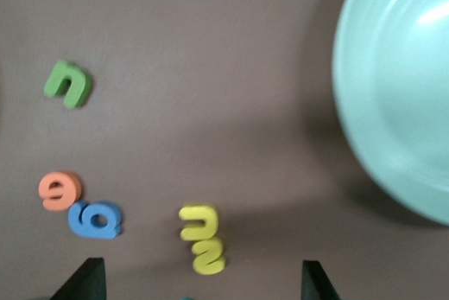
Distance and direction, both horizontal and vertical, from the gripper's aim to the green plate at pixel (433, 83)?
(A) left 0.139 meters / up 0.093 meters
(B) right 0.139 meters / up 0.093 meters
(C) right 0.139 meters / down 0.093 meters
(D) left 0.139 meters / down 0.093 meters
B
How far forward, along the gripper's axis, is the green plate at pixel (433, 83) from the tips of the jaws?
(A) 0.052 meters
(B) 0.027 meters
A
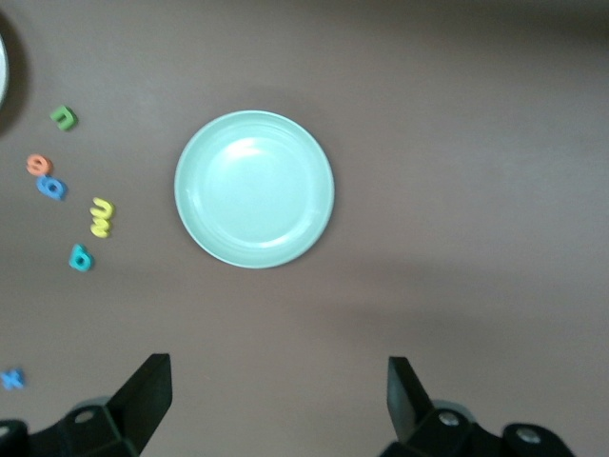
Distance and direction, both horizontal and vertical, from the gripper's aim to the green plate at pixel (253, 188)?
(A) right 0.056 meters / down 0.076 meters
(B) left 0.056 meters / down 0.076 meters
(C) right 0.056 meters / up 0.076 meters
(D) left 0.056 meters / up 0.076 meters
D
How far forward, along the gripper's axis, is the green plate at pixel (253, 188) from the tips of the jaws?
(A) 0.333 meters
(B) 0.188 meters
A
